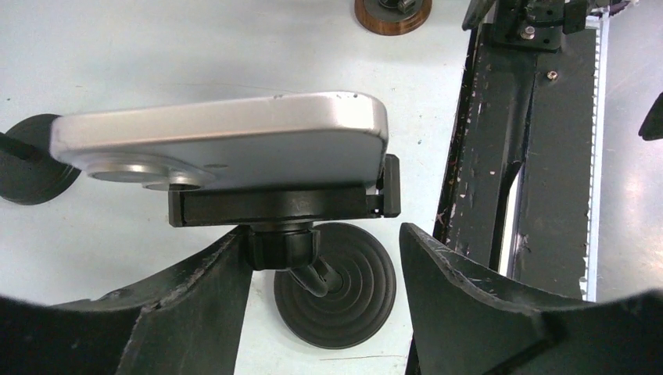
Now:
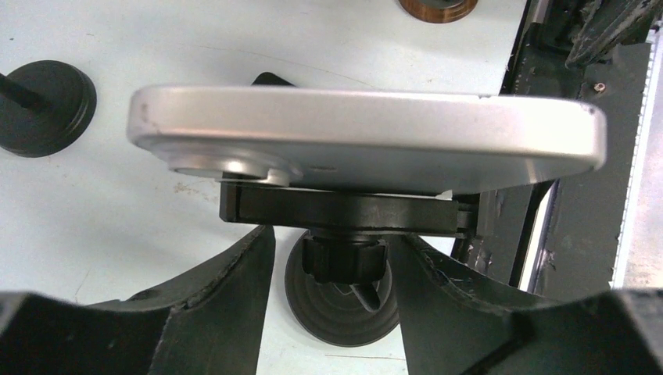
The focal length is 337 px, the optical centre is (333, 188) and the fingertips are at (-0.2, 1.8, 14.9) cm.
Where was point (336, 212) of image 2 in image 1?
[261, 206]
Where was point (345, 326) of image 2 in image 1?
[335, 329]
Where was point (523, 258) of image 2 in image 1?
[499, 244]
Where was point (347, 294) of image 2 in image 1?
[325, 295]
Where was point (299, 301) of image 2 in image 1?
[288, 310]
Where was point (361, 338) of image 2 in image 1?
[352, 339]
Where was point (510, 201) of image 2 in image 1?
[481, 191]
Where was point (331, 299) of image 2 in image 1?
[318, 304]
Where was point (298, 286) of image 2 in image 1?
[286, 295]
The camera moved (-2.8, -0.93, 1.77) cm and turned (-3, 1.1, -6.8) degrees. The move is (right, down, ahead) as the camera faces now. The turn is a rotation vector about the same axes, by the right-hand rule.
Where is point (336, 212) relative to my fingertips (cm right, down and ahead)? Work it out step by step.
In image 1: (261, 206)
Lens distortion: small
Corrected for the turn = (261, 206) rotated by (3, -1.1, 6.8) degrees = (254, 179)
Shift in x = 254 - 336 = -82 px
Pixels from centre = 254 - 333 = -79 px
Depth = (focal length * move right - pixels from centre * move ahead) / shift = (337 * (-2.8) - (-79) * 1.77) / (-82) = (-943.6 - (-139.83)) / (-82) = -803.77 / (-82) = 9.8 cm
Right of the camera = (x - centre x) * depth / focal length = (336 - 333) * 9.8 / 337 = 0.1 cm
Down from the camera = (y - centre y) * depth / focal length = (212 - 188) * 9.8 / 337 = 0.7 cm
Offset = (right, down, depth) - fingertips = (0.1, 0.7, 9.8) - (-0.2, 1.8, 14.9) = (0.3, -1.1, -5.1) cm
If I closed now, would that point be between the fingertips? no
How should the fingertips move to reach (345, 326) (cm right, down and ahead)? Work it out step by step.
In image 1: (335, 329)
Lens distortion: small
Corrected for the turn = (335, 329) rotated by (3, -1.1, 6.8) degrees = (313, 308)
Shift in x = 313 - 345 = -32 px
Pixels from centre = 313 - 333 = -20 px
Depth = (focal length * move right - pixels from centre * move ahead) / shift = (337 * (-2.8) - (-20) * 1.77) / (-32) = (-943.6 - (-35.4)) / (-32) = -908.2 / (-32) = 28.4 cm
Right of the camera ≈ 1.0 cm
Down from the camera ≈ 11.8 cm
Offset = (right, down, depth) - fingertips = (1.0, 11.8, 28.4) - (-0.2, 1.8, 14.9) = (1.2, 10.0, 13.5) cm
If I closed now, would that point be between the fingertips? no
